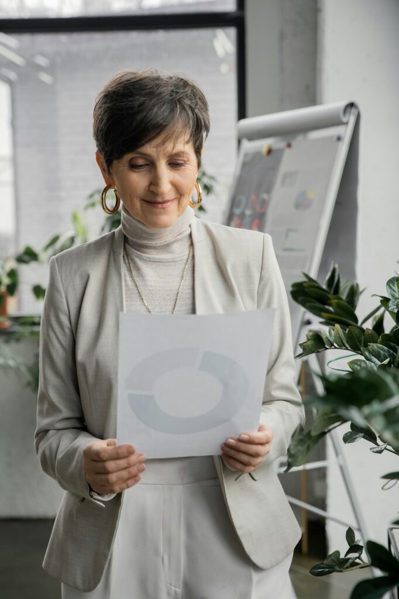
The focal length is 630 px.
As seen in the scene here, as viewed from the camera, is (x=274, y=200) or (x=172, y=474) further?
(x=274, y=200)

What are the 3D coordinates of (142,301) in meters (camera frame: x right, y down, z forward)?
(-0.10, 0.00, 1.11)

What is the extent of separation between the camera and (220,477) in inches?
40.7

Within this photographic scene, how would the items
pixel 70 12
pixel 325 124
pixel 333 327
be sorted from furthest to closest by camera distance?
pixel 70 12, pixel 325 124, pixel 333 327

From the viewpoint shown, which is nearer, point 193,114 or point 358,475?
point 193,114

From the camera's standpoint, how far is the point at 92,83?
336 cm

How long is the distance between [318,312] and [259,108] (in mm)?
2124

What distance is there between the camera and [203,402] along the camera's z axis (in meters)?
0.91

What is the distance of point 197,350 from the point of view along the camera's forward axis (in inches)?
34.8

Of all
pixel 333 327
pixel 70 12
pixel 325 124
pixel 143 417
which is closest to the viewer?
pixel 143 417

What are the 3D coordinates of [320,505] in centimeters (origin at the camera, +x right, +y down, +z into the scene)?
(61, 104, 315)

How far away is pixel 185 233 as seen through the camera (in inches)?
45.0

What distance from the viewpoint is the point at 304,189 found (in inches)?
88.5

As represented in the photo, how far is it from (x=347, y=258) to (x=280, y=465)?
3.38 feet

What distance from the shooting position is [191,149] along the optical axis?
3.45 ft

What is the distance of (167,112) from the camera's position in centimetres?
101

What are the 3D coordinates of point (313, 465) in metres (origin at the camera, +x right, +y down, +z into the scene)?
(0.43, 0.63, 2.38)

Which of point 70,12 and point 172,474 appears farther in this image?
point 70,12

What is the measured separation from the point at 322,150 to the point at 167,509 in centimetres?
156

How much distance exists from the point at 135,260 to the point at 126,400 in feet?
1.10

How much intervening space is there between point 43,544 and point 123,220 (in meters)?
2.39

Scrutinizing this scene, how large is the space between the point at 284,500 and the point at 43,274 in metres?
2.61

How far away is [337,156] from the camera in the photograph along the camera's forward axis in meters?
2.15
